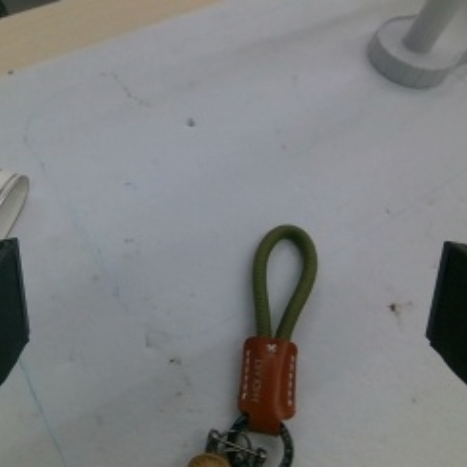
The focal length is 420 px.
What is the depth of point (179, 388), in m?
0.19
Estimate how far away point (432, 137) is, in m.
0.27
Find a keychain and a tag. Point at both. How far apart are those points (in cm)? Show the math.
Keychain: at (265, 403), depth ≈ 17.7 cm
Tag: at (269, 355), depth ≈ 18.6 cm
Gap in the image plane ≈ 1.8 cm
Depth gap = 18.6 - 17.7 = 0.9 cm
Straight-line distance = √(gap in the image plane² + depth gap²) = √(1.8² + 0.9²) = 2.0 cm
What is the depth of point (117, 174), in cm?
24.3
